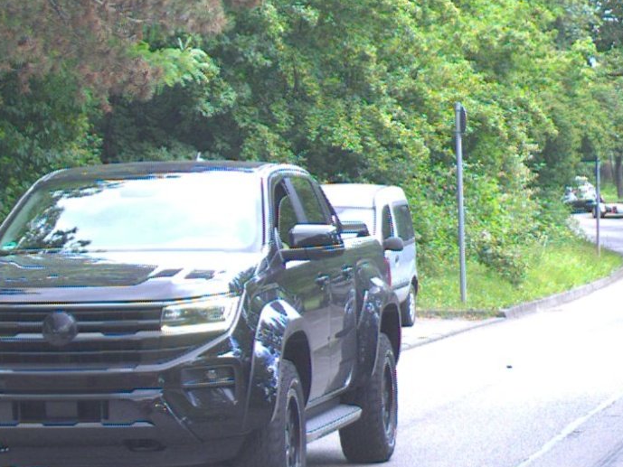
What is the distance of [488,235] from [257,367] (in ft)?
93.0

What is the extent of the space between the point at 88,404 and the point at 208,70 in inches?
951

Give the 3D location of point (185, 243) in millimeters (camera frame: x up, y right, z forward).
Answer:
(-59, -756, 18618)

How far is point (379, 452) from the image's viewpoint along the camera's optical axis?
1893 centimetres

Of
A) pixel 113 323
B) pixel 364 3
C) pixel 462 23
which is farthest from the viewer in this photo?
pixel 462 23

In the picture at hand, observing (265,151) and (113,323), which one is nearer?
(113,323)

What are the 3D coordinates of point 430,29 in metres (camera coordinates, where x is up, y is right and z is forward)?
(2.91, 1.72, 44.43)

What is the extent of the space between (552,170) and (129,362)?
143 ft

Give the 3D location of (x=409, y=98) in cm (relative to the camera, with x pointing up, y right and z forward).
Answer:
(192, 140, 4423)

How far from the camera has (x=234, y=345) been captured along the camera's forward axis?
15.3 meters

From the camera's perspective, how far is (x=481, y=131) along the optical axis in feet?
155

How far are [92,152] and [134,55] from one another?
736 centimetres

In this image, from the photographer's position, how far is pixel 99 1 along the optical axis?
33.6 meters

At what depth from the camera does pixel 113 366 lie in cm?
1528

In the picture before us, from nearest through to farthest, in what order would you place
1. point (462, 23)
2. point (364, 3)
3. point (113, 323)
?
point (113, 323) → point (364, 3) → point (462, 23)

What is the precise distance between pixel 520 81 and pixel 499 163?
26.2 ft

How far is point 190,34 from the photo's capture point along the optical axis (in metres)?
38.7

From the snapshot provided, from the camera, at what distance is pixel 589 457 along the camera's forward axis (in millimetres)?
18901

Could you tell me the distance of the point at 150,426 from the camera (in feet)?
49.9

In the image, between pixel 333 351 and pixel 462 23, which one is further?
pixel 462 23

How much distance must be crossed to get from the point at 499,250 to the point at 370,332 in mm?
34828

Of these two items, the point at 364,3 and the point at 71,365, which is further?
the point at 364,3

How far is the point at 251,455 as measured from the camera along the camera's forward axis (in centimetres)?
1542
